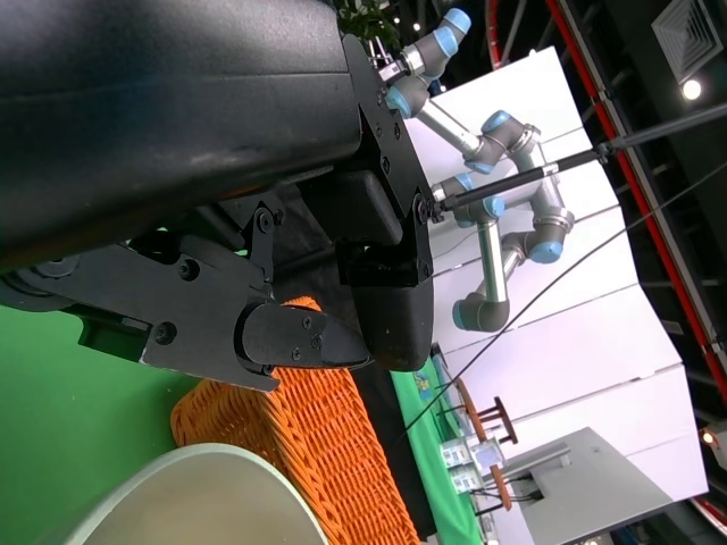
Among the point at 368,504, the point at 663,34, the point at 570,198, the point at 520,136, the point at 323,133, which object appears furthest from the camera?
the point at 663,34

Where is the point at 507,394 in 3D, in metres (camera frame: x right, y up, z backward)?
(0.627, -0.558, -2.045)

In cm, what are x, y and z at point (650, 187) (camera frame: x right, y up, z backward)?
(227.3, 69.9, -357.9)

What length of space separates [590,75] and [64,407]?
4290mm

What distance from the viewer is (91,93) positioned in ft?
0.163

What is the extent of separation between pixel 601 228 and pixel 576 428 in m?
0.919

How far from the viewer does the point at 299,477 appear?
9.25 inches

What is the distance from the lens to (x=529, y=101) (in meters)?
1.951

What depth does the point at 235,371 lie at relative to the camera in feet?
0.355

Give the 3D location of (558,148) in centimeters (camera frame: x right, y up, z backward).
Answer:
(82.7, 55.5, -195.3)

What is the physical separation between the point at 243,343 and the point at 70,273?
4.4 cm

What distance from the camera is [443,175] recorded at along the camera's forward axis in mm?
2011

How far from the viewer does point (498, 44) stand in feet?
15.782

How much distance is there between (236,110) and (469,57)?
5.583m

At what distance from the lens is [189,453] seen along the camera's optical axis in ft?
0.510

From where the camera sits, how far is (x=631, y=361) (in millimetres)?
1984

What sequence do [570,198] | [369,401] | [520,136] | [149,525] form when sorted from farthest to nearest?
[570,198] > [520,136] > [369,401] > [149,525]

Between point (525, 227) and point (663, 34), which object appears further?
point (663, 34)

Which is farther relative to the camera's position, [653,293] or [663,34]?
[653,293]

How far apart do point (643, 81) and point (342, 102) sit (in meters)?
3.972

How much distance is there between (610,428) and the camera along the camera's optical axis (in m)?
2.027

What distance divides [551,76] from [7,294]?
2.221m

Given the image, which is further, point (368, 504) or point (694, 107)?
point (694, 107)
